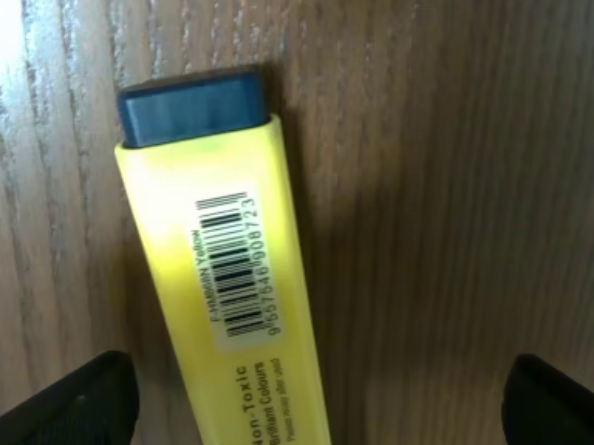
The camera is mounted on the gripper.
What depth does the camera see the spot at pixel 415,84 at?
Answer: The camera is separated from the spot at pixel 415,84 by 9.1 centimeters.
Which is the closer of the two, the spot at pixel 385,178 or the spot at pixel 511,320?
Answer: In the depth comparison of the spot at pixel 385,178 and the spot at pixel 511,320, the closer one is the spot at pixel 385,178.
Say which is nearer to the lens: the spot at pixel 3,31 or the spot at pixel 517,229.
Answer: Of the spot at pixel 3,31 and the spot at pixel 517,229, the shallower in depth is the spot at pixel 3,31.
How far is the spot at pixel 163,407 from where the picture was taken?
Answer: From the viewpoint of this photo, the spot at pixel 163,407 is 11.0 centimeters away.
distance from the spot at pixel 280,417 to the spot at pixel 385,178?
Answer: Between the spot at pixel 280,417 and the spot at pixel 385,178, the distance is 5.0 centimeters.
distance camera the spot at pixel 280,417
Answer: Seen from the camera, the spot at pixel 280,417 lies at a depth of 9.6 centimeters.
